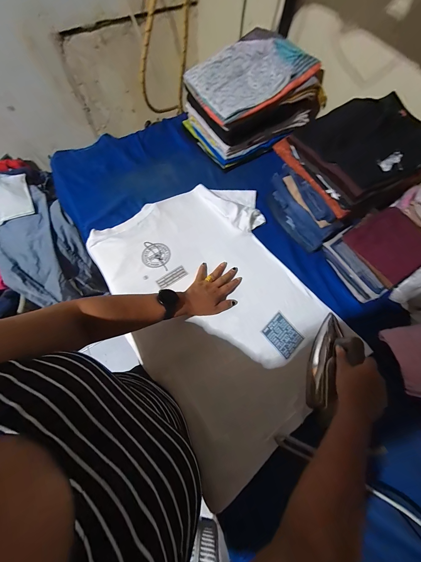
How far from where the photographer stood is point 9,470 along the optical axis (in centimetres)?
15.6

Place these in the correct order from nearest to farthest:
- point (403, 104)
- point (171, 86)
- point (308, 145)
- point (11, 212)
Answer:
point (308, 145)
point (403, 104)
point (11, 212)
point (171, 86)

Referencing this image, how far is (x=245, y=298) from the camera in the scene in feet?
1.859

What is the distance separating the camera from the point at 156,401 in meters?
0.361

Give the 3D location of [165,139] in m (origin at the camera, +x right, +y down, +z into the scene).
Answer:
(-0.153, -0.481, 0.788)

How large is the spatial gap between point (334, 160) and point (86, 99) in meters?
1.220

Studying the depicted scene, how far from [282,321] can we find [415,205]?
0.404 m

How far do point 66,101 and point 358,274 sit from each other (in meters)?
1.410

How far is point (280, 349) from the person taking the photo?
51.6 cm

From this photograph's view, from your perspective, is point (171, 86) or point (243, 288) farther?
point (171, 86)

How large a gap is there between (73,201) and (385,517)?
1005mm

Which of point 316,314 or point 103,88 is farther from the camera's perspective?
point 103,88

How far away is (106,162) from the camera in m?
0.758

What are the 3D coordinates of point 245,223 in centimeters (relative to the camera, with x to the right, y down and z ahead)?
(9.6, -15.6, 63.2)

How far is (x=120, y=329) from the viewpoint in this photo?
42.6 centimetres

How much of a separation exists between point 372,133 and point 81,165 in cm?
80.5

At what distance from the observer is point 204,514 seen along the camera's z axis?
74.2cm

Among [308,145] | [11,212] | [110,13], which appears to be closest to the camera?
[308,145]

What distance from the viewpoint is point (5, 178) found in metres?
0.819

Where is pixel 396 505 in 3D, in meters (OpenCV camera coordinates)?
(0.322, 0.389, 0.401)

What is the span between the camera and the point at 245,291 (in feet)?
1.885

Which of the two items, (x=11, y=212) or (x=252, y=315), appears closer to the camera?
(x=252, y=315)

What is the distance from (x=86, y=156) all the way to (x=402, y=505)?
114.3 cm
